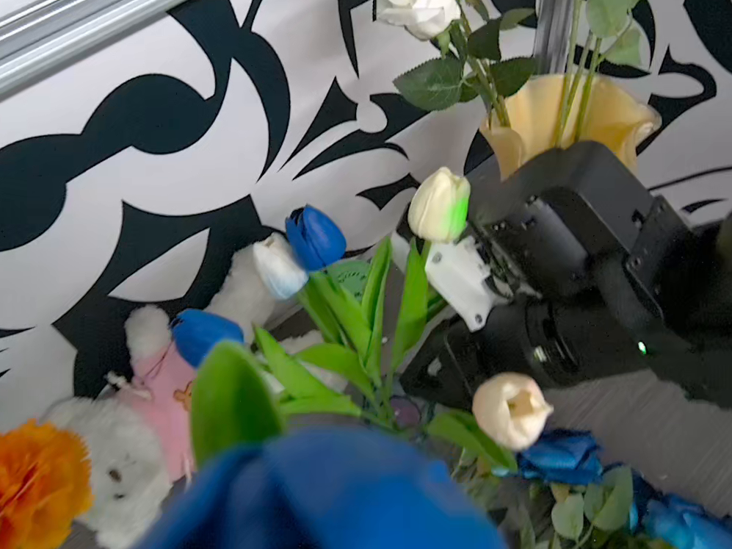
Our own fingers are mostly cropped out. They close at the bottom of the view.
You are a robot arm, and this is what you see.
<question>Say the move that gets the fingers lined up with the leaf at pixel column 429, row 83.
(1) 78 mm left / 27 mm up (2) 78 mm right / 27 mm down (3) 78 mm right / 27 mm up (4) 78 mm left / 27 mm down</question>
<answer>3</answer>
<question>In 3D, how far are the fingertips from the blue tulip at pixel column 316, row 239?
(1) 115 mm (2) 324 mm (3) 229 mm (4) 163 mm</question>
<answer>3</answer>
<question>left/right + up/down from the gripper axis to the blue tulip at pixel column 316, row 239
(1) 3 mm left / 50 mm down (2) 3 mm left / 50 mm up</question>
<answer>1</answer>
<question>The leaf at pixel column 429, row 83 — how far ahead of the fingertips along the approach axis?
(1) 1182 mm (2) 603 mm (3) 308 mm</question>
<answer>3</answer>
